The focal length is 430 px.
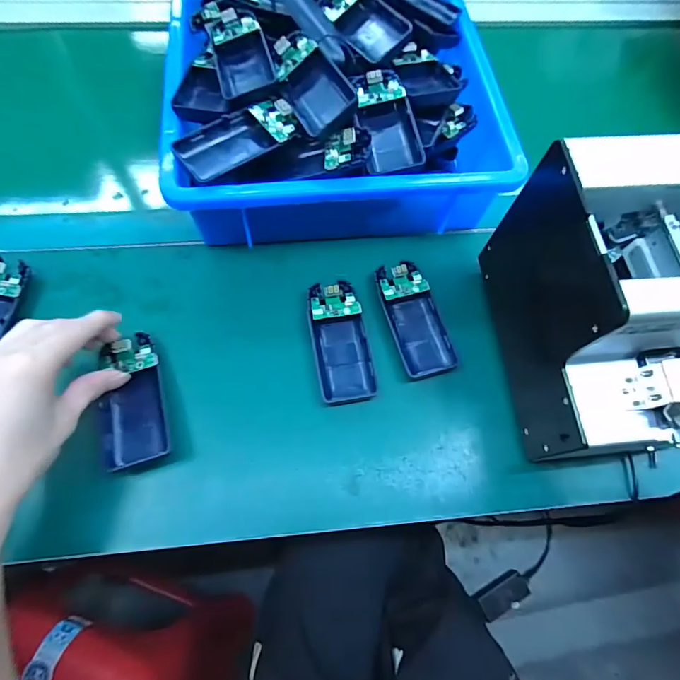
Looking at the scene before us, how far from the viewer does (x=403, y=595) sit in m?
0.415

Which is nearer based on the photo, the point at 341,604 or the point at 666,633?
the point at 341,604

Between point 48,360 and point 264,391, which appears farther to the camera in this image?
point 264,391

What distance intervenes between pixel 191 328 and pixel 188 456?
0.345ft

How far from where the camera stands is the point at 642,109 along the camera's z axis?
725mm

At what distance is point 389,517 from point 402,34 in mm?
399

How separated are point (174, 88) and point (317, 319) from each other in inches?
8.90

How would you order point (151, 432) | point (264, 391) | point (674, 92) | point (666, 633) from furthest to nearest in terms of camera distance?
point (666, 633)
point (674, 92)
point (264, 391)
point (151, 432)

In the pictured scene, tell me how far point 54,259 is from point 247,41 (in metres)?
0.252

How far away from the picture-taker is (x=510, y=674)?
1.291ft

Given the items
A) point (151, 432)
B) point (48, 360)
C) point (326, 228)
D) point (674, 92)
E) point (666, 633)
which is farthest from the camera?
point (666, 633)

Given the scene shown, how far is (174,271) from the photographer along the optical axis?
38.1 cm

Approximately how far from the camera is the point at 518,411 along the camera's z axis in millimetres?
330

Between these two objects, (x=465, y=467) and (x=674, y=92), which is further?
(x=674, y=92)

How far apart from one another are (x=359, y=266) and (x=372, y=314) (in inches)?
2.08

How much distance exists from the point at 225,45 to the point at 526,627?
123.6 cm

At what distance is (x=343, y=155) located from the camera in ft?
1.051

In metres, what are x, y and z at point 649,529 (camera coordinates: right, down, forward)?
(0.691, 0.423, 0.955)

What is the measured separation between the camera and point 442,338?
1.167ft

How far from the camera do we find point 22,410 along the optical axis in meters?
0.242

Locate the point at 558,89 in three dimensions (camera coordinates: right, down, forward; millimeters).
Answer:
(458, -525, 897)

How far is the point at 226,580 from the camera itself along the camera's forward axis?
941mm

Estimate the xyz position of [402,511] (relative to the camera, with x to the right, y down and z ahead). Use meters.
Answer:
(0.046, 0.126, 0.314)
